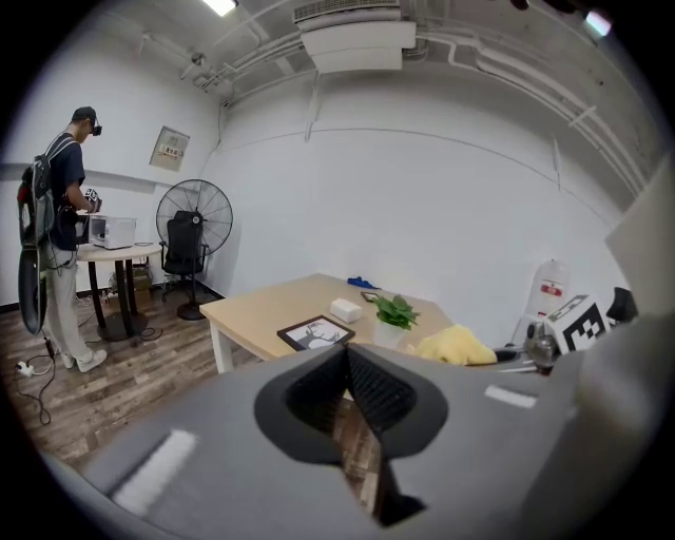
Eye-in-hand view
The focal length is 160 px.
> distance camera pixel <205, 164>
Answer in metres. Leave out the unit.
1.89
> Guess how far pixel <287, 226> is from the lens. Answer in metres. Leave out the unit.
1.48
> I want to know how far pixel <315, 165> is from the camera. Answer in metres. Leave out the unit.
1.33
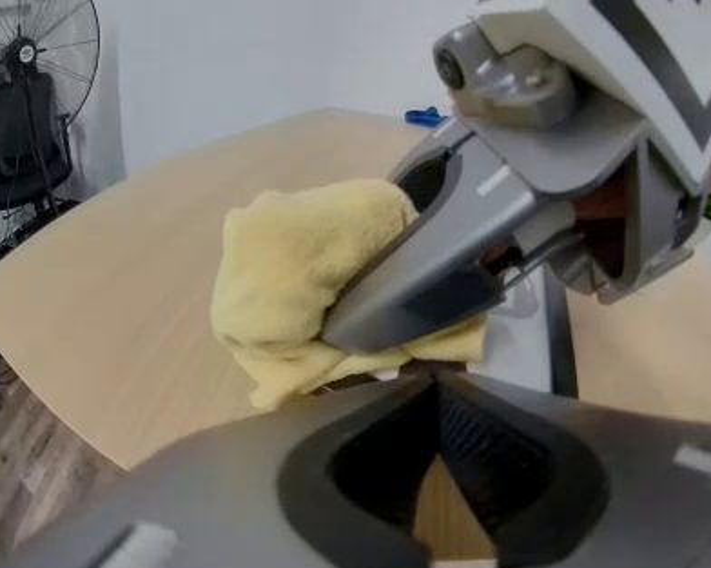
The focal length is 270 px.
> distance camera pixel <535, 323>
Answer in metres. Leave out the unit.
0.15
> Guess how far pixel <564, 332> is from the lens. Answer in metres. Leave out the unit.
0.14
> I want to know how far pixel <390, 117> is from the camera. Answer in metres. Leave out the unit.
0.80
